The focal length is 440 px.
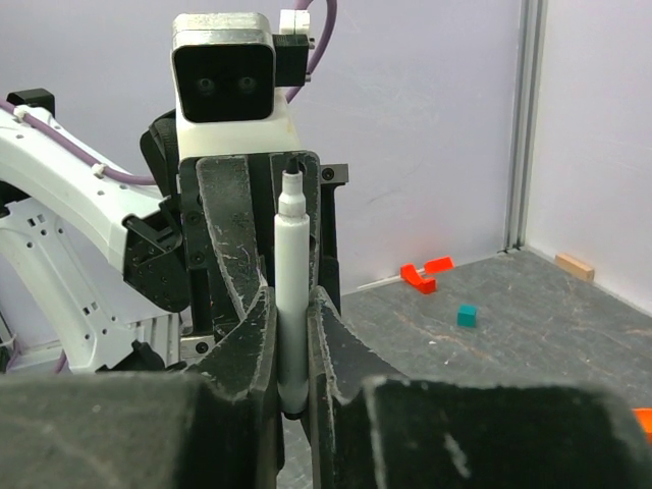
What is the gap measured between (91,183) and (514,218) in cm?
84.7

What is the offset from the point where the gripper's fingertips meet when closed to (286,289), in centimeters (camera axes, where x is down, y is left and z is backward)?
(-0.5, 0.0, 3.1)

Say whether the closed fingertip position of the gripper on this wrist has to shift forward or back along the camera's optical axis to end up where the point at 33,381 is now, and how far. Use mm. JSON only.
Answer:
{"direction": "back", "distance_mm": 116}

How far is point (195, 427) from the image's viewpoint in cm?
3.9

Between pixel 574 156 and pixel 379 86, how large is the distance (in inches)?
14.34

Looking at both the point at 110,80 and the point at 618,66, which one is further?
the point at 618,66

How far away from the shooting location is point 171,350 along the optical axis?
2.355 ft

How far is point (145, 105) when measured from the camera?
2.175ft

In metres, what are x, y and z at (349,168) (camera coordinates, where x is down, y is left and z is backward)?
(-0.140, -0.043, -0.817)

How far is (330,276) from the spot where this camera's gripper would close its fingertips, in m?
0.064

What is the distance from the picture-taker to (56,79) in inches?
24.20

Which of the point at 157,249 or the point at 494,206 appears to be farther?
the point at 494,206

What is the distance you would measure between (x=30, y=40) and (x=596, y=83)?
85.5 cm

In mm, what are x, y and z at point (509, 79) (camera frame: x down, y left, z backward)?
(-307, -342, -839)

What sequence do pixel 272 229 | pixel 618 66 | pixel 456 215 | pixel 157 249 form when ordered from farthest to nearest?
pixel 456 215, pixel 618 66, pixel 157 249, pixel 272 229

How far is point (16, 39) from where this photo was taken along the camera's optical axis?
58.2cm

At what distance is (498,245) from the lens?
98.7cm

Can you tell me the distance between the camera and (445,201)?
90.4 cm

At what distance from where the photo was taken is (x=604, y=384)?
0.574 meters

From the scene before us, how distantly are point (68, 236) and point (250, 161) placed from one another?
14.07 inches

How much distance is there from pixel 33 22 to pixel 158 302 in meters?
0.520

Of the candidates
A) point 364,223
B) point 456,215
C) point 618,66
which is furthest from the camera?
point 456,215

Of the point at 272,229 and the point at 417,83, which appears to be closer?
the point at 272,229

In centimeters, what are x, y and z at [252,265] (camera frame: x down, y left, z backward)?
(0.8, 2.9, -17.2)

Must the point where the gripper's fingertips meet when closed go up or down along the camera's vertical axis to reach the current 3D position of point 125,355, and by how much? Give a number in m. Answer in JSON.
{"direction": "down", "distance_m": 0.105}

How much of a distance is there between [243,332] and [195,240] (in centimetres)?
10.2

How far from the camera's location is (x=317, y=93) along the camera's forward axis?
0.742 metres
